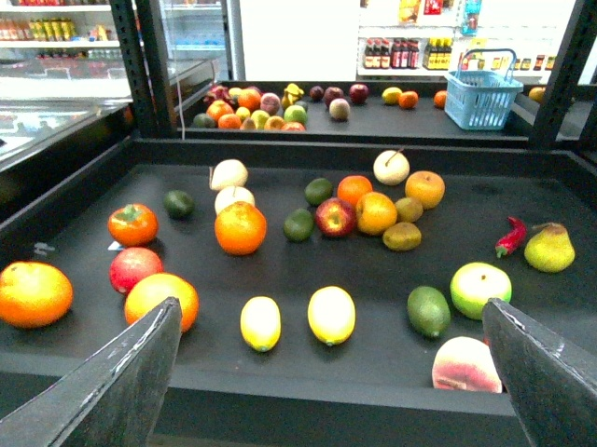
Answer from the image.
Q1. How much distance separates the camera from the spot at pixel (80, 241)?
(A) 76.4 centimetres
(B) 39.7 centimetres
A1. A

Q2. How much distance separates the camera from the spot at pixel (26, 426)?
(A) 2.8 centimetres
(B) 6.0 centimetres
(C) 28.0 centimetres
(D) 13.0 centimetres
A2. B

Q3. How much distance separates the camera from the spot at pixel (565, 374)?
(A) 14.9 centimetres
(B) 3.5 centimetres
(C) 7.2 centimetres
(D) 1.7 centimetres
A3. C

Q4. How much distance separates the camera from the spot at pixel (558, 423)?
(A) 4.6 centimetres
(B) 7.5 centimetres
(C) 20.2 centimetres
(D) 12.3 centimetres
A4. B

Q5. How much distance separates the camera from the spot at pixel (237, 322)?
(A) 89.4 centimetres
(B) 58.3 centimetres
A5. B

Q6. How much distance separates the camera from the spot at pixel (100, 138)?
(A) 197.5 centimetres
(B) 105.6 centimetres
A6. B

